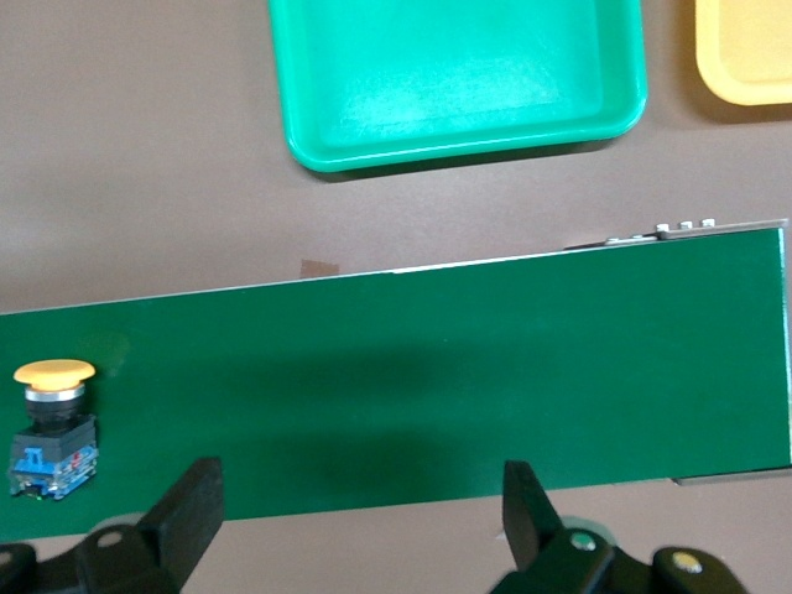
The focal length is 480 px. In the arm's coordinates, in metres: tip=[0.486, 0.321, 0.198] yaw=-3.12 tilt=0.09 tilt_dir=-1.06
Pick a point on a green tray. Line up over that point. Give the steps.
Green tray: at (389, 81)
Going straight down, the gripper lands at: (389, 386)
Gap right in the picture ≈ 0.000 m
Gap up in the picture ≈ 0.214 m
Picture right, in the arm's axes = (cos(yaw), sin(yaw)) = (cos(-3.12), sin(-3.12)) = (-1.000, -0.022)
Picture up, in the arm's axes = (-sin(yaw), cos(yaw)) = (0.022, -1.000)
Move = gap right * picture right + gap up * picture up = 0.000 * (-1.000, -0.022) + 0.214 * (0.022, -1.000) = (0.005, -0.214) m
Target = tip + move = (0.486, 0.321) + (0.005, -0.214) = (0.491, 0.107) m
Length of the move = sqrt(0.005^2 + (-0.214)^2) = 0.214 m
Lined up before the move (within 0.02 m)? 0.214 >= 0.02, so no
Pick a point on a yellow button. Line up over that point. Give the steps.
Yellow button: at (56, 374)
Going straight down, the gripper lands at: (389, 386)
Gap right in the picture ≈ -0.202 m
Gap up in the picture ≈ 0.012 m
Picture right, in the arm's axes = (cos(yaw), sin(yaw)) = (cos(-3.12), sin(-3.12)) = (-1.000, -0.022)
Picture up, in the arm's axes = (-sin(yaw), cos(yaw)) = (0.022, -1.000)
Move = gap right * picture right + gap up * picture up = -0.202 * (-1.000, -0.022) + 0.012 * (0.022, -1.000) = (0.202, -0.008) m
Target = tip + move = (0.486, 0.321) + (0.202, -0.008) = (0.688, 0.313) m
Length of the move = sqrt(0.202^2 + (-0.008)^2) = 0.202 m
Lined up before the move (within 0.02 m)? 0.202 >= 0.02, so no
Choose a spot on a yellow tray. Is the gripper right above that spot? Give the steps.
Yellow tray: at (744, 36)
Going straight down, the gripper lands at: (389, 386)
Gap right in the picture ≈ 0.256 m
Gap up in the picture ≈ 0.239 m
Picture right, in the arm's axes = (cos(yaw), sin(yaw)) = (cos(-3.12), sin(-3.12)) = (-1.000, -0.022)
Picture up, in the arm's axes = (-sin(yaw), cos(yaw)) = (0.022, -1.000)
Move = gap right * picture right + gap up * picture up = 0.256 * (-1.000, -0.022) + 0.239 * (0.022, -1.000) = (-0.251, -0.245) m
Target = tip + move = (0.486, 0.321) + (-0.251, -0.245) = (0.235, 0.076) m
Length of the move = sqrt((-0.251)^2 + (-0.245)^2) = 0.351 m
Lined up (within 0.02 m)? 0.351 >= 0.02, so no
